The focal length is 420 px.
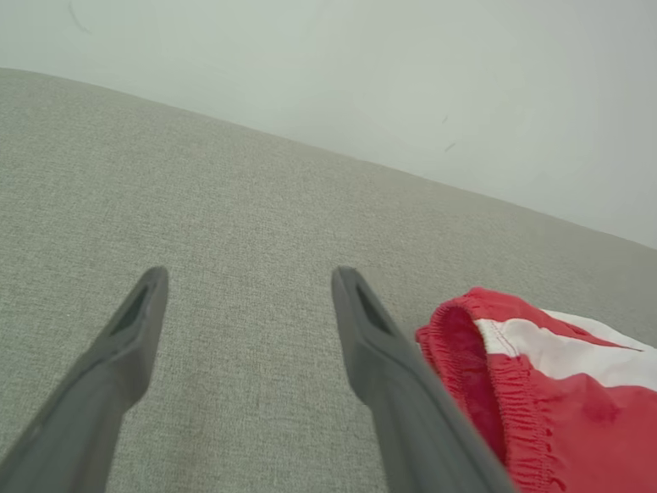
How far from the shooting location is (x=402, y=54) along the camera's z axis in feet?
1.87

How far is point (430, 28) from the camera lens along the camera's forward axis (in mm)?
554

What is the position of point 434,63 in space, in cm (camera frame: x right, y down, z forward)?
(14.1, -24.9, 58.4)

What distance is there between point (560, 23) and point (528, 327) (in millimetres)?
512

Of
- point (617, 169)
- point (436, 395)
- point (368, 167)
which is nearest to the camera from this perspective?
point (436, 395)

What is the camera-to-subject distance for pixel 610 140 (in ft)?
2.31

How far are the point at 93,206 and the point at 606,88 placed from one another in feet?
2.32

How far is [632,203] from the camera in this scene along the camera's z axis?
2.590 feet

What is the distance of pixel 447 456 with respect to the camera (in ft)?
0.21

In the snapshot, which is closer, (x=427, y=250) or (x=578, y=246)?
(x=427, y=250)

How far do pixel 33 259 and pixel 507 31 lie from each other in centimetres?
61.5

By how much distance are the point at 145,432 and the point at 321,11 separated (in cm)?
52.0

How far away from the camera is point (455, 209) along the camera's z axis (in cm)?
44.6

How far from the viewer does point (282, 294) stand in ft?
0.82

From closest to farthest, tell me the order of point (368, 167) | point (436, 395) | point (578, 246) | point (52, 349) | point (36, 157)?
1. point (436, 395)
2. point (52, 349)
3. point (36, 157)
4. point (368, 167)
5. point (578, 246)

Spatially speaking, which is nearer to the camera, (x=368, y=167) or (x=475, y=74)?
(x=368, y=167)

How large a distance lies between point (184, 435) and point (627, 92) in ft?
2.47

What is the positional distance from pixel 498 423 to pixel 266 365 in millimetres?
110

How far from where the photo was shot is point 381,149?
65.2 centimetres

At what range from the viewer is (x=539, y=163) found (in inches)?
28.01

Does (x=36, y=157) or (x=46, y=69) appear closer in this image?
(x=36, y=157)

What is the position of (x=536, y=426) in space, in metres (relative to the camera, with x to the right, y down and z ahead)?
(0.087, 0.077, 0.194)

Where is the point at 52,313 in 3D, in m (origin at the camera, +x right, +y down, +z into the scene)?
(-0.136, 0.034, 0.182)
